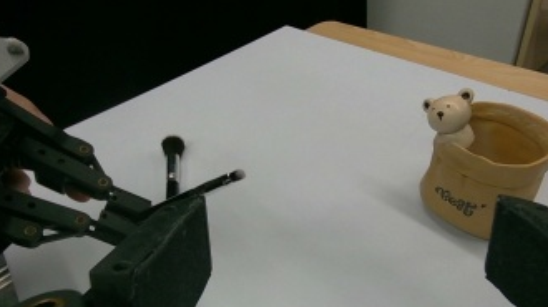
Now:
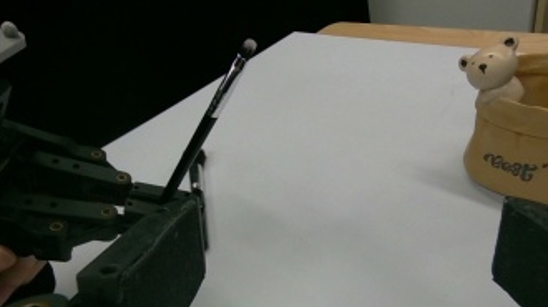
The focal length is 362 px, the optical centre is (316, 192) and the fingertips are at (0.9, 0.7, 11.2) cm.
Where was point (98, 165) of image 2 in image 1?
[83, 163]
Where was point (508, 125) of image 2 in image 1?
[457, 167]
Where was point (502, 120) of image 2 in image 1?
[452, 162]
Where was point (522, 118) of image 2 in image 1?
[468, 164]
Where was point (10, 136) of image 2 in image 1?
[1, 121]
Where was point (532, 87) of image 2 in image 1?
[486, 130]
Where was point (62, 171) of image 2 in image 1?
[46, 165]
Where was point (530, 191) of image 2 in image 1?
[469, 225]
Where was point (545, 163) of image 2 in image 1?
[483, 204]
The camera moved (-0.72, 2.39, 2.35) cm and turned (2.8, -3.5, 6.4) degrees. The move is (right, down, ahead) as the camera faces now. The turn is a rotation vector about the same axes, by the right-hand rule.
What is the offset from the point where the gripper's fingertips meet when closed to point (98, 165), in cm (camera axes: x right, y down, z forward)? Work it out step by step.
Match in image 1: (83, 163)
Lens distortion: small
With the camera's turn undone = (83, 163) rotated by (-2.8, 3.5, -6.4) degrees = (113, 205)
Parallax in y = 205 - 165 = 40 px
Pixels from centre = 205 - 192 = 13 px
Depth = (focal length * move down - pixels from centre * move ahead) / parallax = (362 * 2.39 - 13 * 2.35) / 40 = (865.18 - 30.55) / 40 = 834.63 / 40 = 20.9 cm
Right of the camera = (x - centre x) * depth / focal length = (98 - 316) * 20.9 / 362 = -12.6 cm
Down from the camera = (y - centre y) * depth / focal length = (165 - 192) * 20.9 / 362 = -1.6 cm
From the fingertips = (right, down, depth) - fingertips = (-12.6, -1.6, 20.9) - (0.9, 0.7, 11.2) = (-13.5, -2.3, 9.7) cm
Between the fingers? no
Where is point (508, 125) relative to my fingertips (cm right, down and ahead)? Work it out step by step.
Match in image 1: (457, 167)
Lens distortion: small
With the camera's turn undone = (457, 167) rotated by (-2.8, 3.5, -6.4) degrees = (480, 167)
Parallax in y = 167 - 125 = 42 px
Pixels from centre = 167 - 192 = -25 px
Depth = (focal length * move down - pixels from centre * move ahead) / parallax = (362 * 2.39 - (-25) * 2.35) / 42 = (865.18 - (-58.75)) / 42 = 923.93 / 42 = 22.0 cm
Right of the camera = (x - centre x) * depth / focal length = (508 - 316) * 22.0 / 362 = 11.7 cm
Down from the camera = (y - centre y) * depth / focal length = (125 - 192) * 22.0 / 362 = -4.1 cm
From the fingertips = (right, down, depth) - fingertips = (11.7, -4.1, 22.0) - (0.9, 0.7, 11.2) = (10.8, -4.8, 10.8) cm
Between the fingers? no
